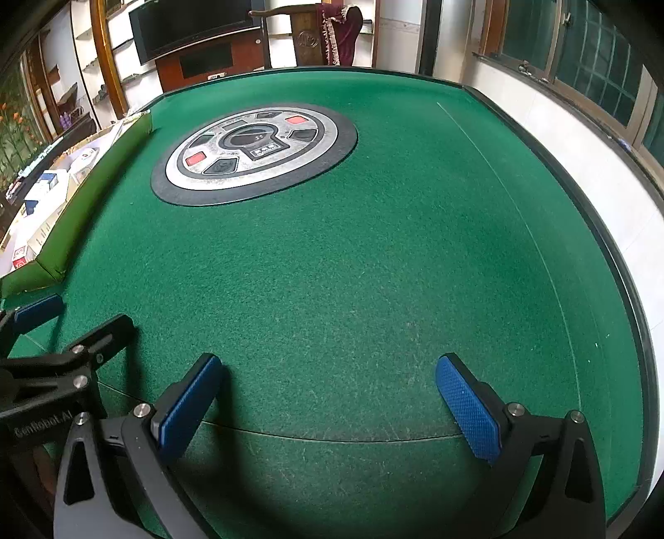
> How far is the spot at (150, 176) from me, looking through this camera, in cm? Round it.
22 centimeters
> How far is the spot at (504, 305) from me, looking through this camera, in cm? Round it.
13 centimeters
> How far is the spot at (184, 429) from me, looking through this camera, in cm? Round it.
7 centimeters
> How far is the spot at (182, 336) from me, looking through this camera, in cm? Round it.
12 centimeters
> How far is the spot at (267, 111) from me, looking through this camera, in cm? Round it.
28 centimeters
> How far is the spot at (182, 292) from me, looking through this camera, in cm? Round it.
14 centimeters
